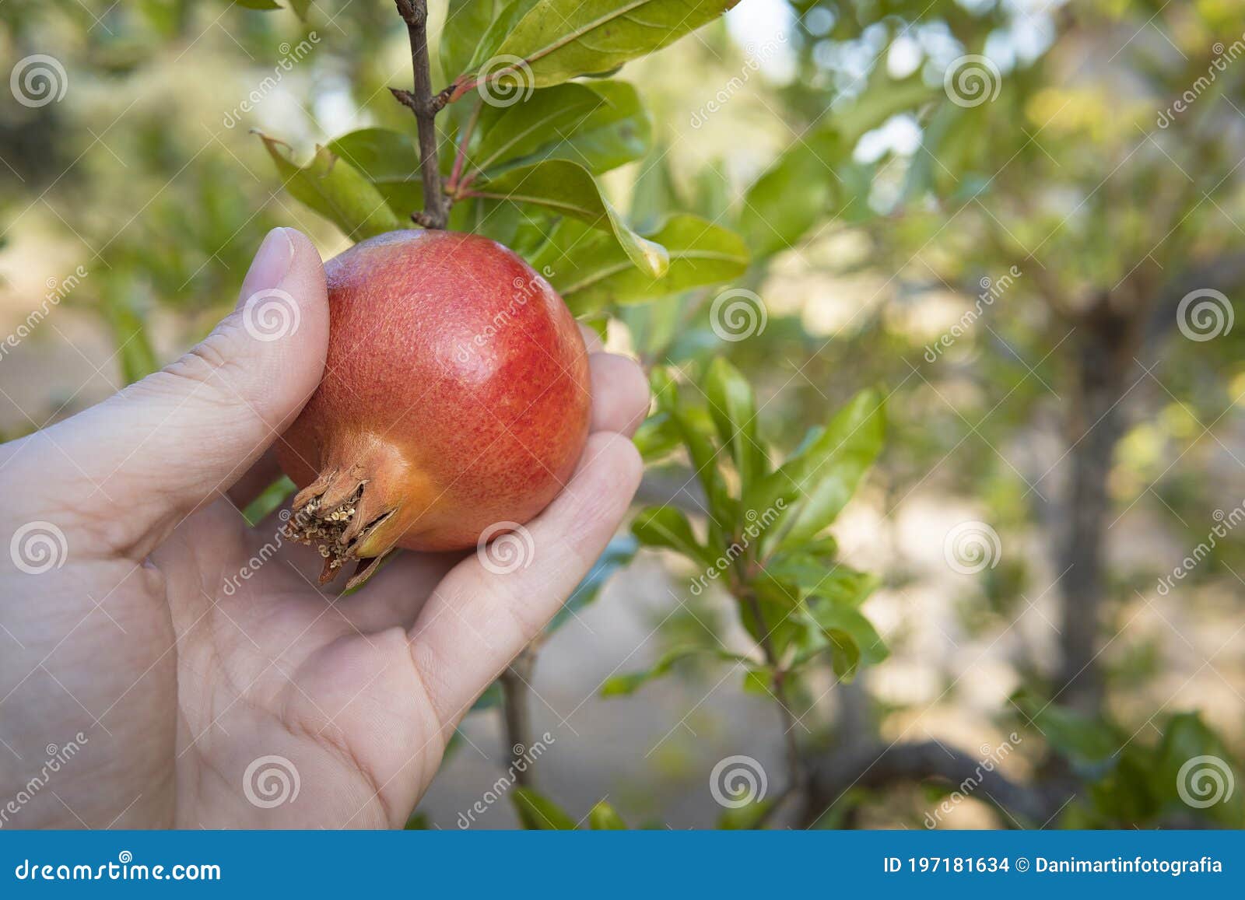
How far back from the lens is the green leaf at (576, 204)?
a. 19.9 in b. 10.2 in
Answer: b. 10.2 in
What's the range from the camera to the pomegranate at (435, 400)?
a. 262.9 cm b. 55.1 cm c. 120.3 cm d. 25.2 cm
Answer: d. 25.2 cm
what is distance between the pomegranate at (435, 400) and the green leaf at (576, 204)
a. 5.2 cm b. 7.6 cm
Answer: a. 5.2 cm
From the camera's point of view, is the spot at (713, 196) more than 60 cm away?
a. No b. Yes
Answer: a. No
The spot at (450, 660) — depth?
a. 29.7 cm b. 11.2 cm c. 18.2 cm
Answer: a. 29.7 cm
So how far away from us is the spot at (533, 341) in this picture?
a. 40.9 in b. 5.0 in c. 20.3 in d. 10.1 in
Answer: d. 10.1 in
